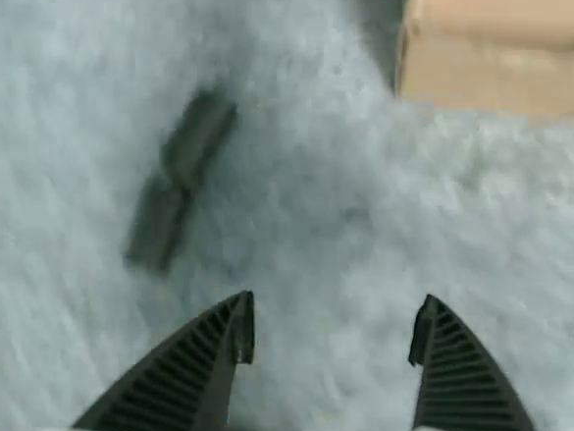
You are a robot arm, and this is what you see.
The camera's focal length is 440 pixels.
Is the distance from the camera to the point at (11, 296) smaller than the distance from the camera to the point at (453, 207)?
No.
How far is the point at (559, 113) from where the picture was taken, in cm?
15.1cm.
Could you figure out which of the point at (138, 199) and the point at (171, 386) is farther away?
The point at (138, 199).
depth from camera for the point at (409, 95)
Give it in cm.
16.8cm.
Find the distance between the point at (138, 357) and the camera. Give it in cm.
18.1cm.
